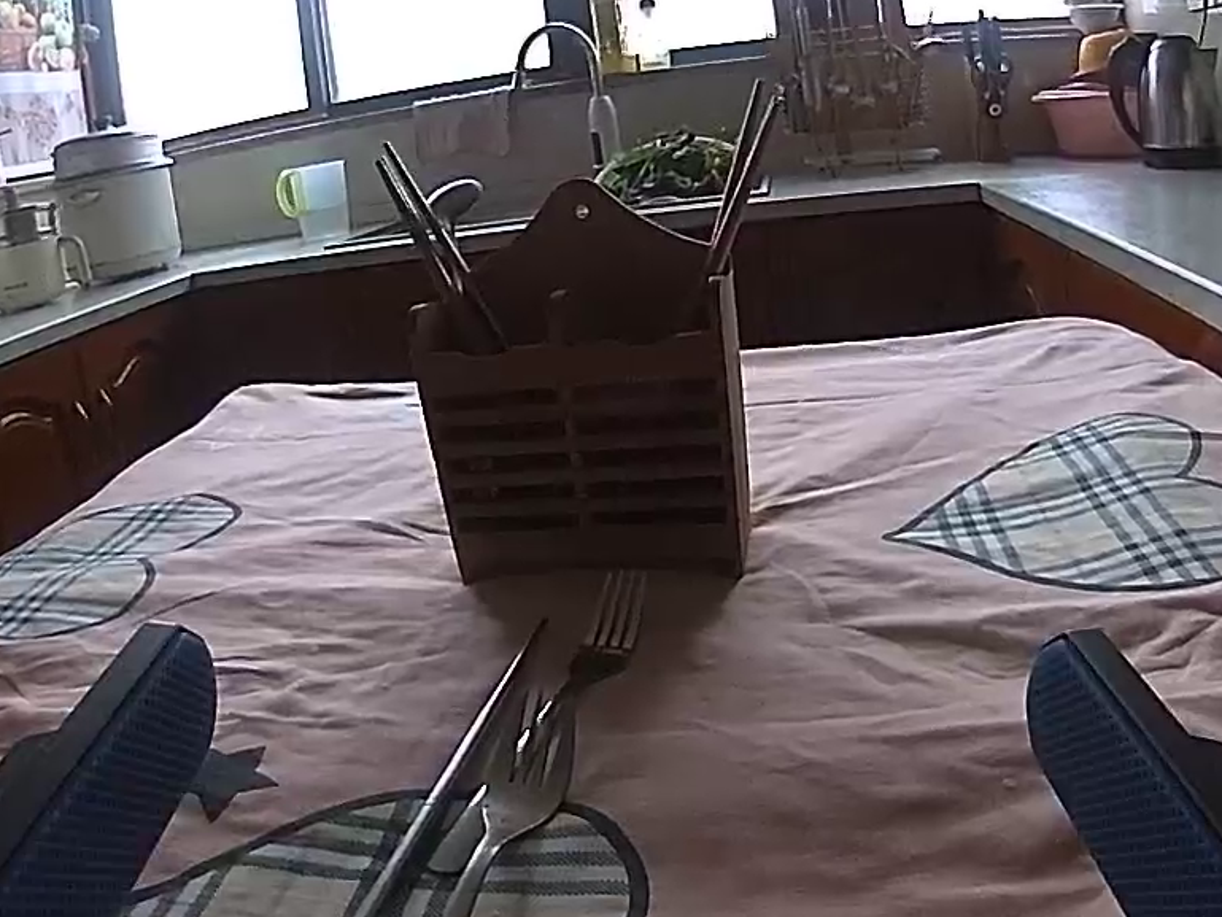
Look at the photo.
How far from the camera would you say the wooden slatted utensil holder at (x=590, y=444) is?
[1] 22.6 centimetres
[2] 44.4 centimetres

2

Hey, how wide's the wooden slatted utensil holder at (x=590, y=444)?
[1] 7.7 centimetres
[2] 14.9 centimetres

2

